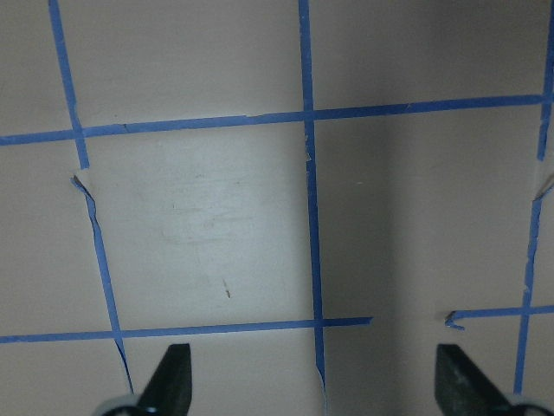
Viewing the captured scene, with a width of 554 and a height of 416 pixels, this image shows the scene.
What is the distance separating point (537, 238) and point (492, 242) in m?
0.05

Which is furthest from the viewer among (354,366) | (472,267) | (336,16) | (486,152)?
(354,366)

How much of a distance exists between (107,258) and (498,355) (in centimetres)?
48.2

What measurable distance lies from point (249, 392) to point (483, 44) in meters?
0.47

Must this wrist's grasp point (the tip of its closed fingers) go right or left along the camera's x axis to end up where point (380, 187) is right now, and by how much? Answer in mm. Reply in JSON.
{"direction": "right", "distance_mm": 96}

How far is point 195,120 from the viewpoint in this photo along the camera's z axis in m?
0.42

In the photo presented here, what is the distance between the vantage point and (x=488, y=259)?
455 mm

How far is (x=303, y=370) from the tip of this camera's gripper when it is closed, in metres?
0.37

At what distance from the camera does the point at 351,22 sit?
39.1cm

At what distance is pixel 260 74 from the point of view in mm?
404

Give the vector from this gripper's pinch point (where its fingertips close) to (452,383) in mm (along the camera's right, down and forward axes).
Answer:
(45, -1, -29)

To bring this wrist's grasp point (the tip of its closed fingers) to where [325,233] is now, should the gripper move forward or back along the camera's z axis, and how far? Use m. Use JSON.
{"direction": "forward", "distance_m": 0.289}

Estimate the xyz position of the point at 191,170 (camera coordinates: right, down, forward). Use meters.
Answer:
(-0.096, -0.040, 0.432)

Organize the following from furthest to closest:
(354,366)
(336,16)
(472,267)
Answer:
(354,366)
(472,267)
(336,16)

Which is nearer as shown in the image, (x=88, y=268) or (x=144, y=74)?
(x=144, y=74)

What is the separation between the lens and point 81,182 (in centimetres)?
43.7

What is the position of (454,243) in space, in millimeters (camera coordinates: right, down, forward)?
(196, 40, 450)

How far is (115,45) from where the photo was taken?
0.40m

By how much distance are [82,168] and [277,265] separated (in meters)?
0.24

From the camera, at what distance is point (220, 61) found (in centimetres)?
40.2

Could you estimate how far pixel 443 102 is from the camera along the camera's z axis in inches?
16.13

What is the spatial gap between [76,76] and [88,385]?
374mm

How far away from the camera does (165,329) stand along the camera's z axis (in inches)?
19.06

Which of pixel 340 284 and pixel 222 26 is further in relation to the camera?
pixel 340 284

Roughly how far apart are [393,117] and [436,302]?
0.22 m

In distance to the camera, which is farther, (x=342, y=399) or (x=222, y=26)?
(x=342, y=399)

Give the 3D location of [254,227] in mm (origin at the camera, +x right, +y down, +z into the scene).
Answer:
(-29, 23, 448)
